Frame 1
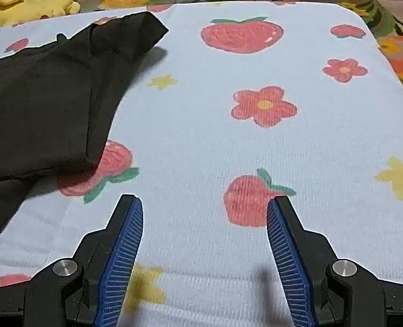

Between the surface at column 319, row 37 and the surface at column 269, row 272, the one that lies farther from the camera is the surface at column 319, row 37.
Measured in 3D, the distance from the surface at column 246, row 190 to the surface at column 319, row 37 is 204mm.
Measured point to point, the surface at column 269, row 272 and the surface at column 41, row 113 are 199mm apart.
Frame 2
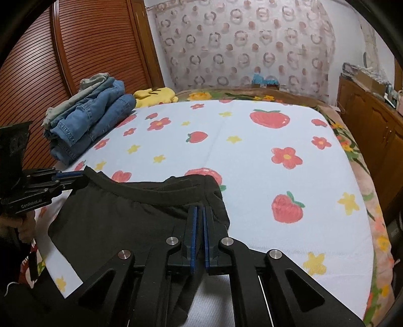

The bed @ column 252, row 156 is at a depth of 211mm.
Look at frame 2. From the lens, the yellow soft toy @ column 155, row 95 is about 1053mm away.
